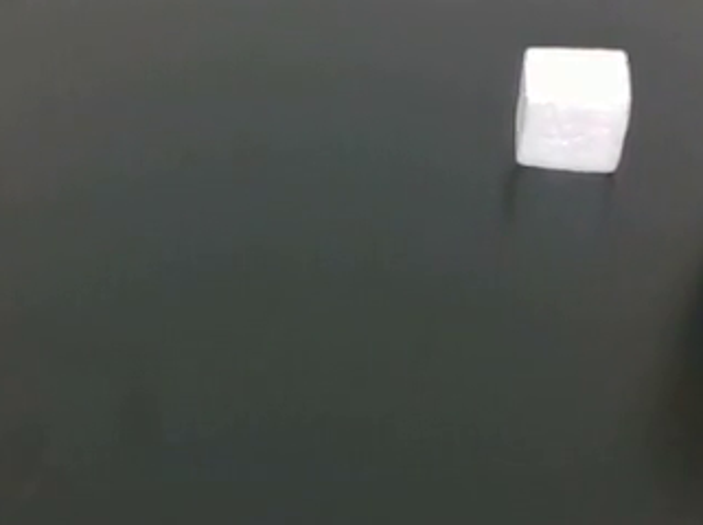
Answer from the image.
[request] So how far away from us is the spot at pixel column 504, row 423 in this picture? No need to be exact.
[reply] 357 mm
[request] distance camera the spot at pixel column 301, row 134
No need to be exact.
[reply] 475 mm
[request] which one is more distant the spot at pixel column 202, row 436 or the spot at pixel column 471, row 219
[reply] the spot at pixel column 471, row 219
[request] Does the spot at pixel column 198, row 263 lie beyond 1000 mm of the camera?
[reply] no
[request] If I drew a straight line from the spot at pixel column 202, row 436 to the spot at pixel column 301, row 134, how long would it be? No need to be exact.
[reply] 158 mm
[request] Tell me the distance from the camera to the spot at pixel column 320, row 283. No need to be exact.
[reply] 405 mm
[request] If I'm looking through this camera, how far away is the spot at pixel column 231, row 261? No need to be exact.
[reply] 411 mm
